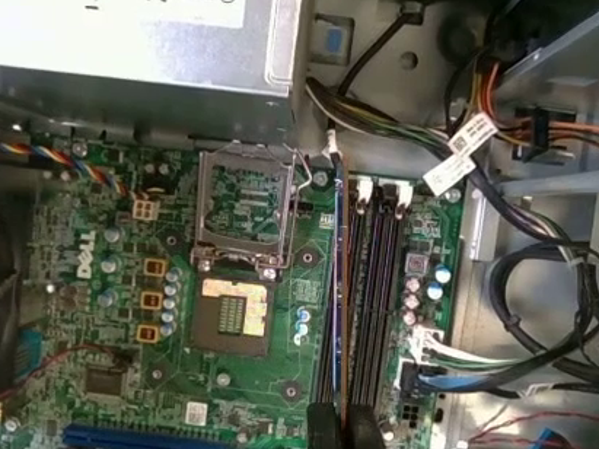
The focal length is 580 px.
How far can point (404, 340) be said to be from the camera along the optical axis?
31.5 cm

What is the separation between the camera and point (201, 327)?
31.6 centimetres

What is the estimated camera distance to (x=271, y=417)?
0.32 m

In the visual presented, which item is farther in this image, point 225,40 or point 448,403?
point 448,403

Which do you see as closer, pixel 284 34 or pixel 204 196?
pixel 284 34

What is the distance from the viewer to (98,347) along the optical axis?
0.32 metres

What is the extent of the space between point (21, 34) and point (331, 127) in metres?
0.17

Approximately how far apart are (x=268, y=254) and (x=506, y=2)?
17.9 centimetres

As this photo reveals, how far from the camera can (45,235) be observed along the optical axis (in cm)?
31.9

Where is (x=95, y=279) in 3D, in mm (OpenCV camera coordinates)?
(-113, 30, 319)

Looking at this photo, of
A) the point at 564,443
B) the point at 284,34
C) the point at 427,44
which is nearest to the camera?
the point at 284,34

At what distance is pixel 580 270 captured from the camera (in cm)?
27.9

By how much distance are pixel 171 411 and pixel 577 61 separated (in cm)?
26.5

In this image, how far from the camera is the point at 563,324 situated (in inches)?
12.91

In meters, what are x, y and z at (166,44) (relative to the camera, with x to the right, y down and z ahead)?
(-0.039, -0.053, 0.170)

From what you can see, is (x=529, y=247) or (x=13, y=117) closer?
(x=13, y=117)

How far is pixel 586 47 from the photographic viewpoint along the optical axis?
8.14 inches

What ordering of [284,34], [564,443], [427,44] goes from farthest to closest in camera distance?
[427,44] > [564,443] > [284,34]

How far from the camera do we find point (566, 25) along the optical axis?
211 millimetres

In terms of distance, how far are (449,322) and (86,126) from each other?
9.10 inches

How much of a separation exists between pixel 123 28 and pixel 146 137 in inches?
6.06

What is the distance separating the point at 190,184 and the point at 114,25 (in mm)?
150

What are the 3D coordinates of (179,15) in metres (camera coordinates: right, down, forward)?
(-0.035, -0.061, 0.170)
